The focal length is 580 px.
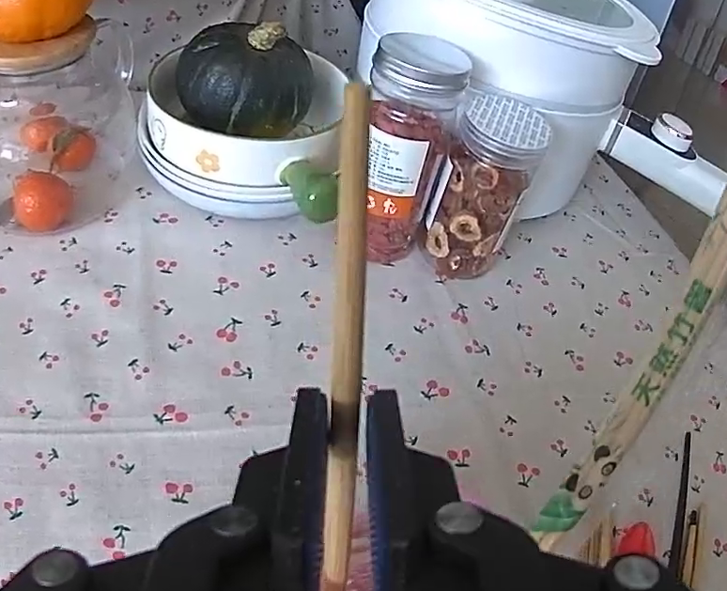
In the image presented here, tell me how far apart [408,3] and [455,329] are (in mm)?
220

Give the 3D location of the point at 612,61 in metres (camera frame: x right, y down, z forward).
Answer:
(0.169, -0.155, 0.340)

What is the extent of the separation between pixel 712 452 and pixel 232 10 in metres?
0.597

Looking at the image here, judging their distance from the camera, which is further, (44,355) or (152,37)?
(152,37)

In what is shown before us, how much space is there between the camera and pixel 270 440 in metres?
0.294

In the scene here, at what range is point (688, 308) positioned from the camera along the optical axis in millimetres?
113

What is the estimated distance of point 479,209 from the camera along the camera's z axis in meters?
0.361

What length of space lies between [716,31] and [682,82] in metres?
0.211

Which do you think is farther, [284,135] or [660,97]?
[660,97]

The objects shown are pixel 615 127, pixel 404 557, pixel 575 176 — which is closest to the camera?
pixel 404 557

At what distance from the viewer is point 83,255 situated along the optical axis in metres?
0.344

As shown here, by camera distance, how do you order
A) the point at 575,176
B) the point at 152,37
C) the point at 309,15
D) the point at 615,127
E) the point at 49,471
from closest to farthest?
the point at 49,471, the point at 615,127, the point at 575,176, the point at 152,37, the point at 309,15

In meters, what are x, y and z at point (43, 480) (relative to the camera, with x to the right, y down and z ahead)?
(-0.156, 0.094, 0.244)

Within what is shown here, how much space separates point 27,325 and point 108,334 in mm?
52

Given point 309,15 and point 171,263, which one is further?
point 309,15

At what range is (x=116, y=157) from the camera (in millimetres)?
408

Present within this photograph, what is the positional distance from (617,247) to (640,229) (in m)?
0.050

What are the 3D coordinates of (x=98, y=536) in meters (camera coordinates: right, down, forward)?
(-0.123, 0.115, 0.235)

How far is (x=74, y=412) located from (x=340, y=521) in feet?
0.677

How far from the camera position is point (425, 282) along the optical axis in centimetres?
39.7

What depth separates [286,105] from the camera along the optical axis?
1.209 ft

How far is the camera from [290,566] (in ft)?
0.235

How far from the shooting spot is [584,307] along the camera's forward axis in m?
0.412
